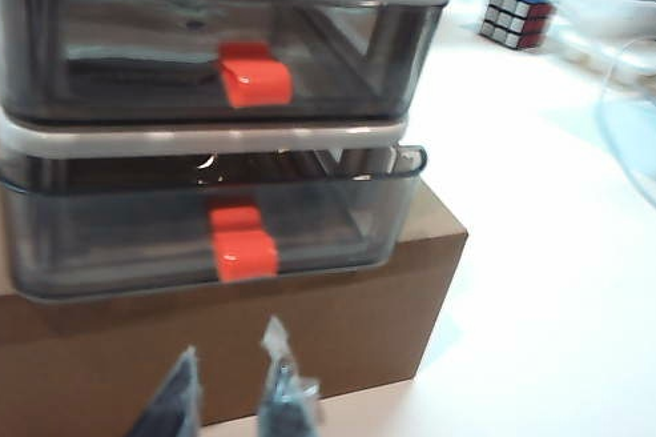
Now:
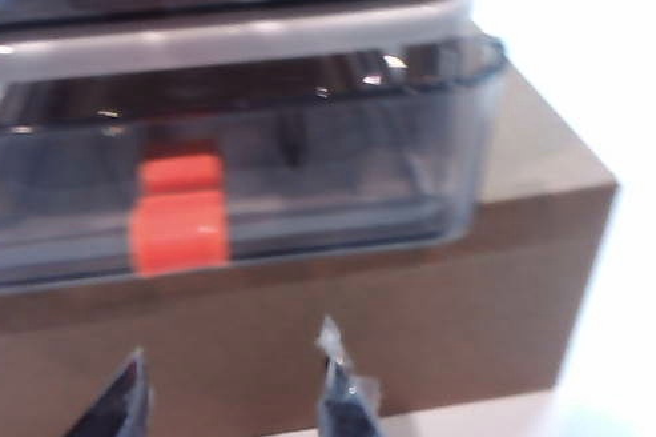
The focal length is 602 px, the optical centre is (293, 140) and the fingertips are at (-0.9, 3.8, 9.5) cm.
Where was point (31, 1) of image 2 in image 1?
[164, 107]
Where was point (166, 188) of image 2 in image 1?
[229, 227]
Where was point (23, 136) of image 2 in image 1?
[135, 192]
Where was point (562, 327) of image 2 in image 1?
[424, 331]
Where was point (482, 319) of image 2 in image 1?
[378, 324]
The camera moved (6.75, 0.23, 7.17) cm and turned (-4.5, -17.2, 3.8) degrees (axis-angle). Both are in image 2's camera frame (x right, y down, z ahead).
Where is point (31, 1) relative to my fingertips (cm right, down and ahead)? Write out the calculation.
In image 1: (164, 107)
Lens distortion: small
Corrected for the turn = (164, 107) rotated by (4.5, 17.2, -3.8) degrees = (343, 63)
Disparity in x = 343 − 31 = 312 px
Pixels from centre = 343 − 293 = 50 px
Depth = (focal length × move right − pixels from centre × move ahead) ÷ disparity = (602 × 6.75 − 50 × 7.17) ÷ 312 = (4063.5 − 358.5) ÷ 312 = 3705 ÷ 312 = 11.9 cm
Right of the camera = (x − centre x) × depth ÷ focal length = (31 − 293) × 11.9 ÷ 602 = -5.2 cm
Down from the camera = (y − centre y) × depth ÷ focal length = (1 − 140) × 11.9 ÷ 602 = -2.7 cm
Offset = (right, down, depth) − fingertips = (-5.2, -2.7, 11.9) − (-0.9, 3.8, 9.5) = (-4.3, -6.5, 2.4) cm
Between the fingers? no
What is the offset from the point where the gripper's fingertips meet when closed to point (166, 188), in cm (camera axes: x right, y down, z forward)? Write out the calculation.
In image 1: (229, 227)
Lens distortion: small
Corrected for the turn = (229, 227) rotated by (4.5, 17.2, -3.8) degrees = (416, 178)
Disparity in x = 416 − 166 = 250 px
Pixels from centre = 416 − 293 = 123 px
Depth = (focal length × move right − pixels from centre × move ahead) ÷ disparity = (602 × 6.75 − 123 × 7.17) ÷ 250 = (4063.5 − 881.91) ÷ 250 = 3181.59 ÷ 250 = 12.7 cm
Right of the camera = (x − centre x) × depth ÷ focal length = (166 − 293) × 12.7 ÷ 602 = -2.7 cm
Down from the camera = (y − centre y) × depth ÷ focal length = (188 − 140) × 12.7 ÷ 602 = 1.0 cm
Offset = (right, down, depth) − fingertips = (-2.7, 1.0, 12.7) − (-0.9, 3.8, 9.5) = (-1.8, -2.8, 3.2) cm
Between the fingers? no
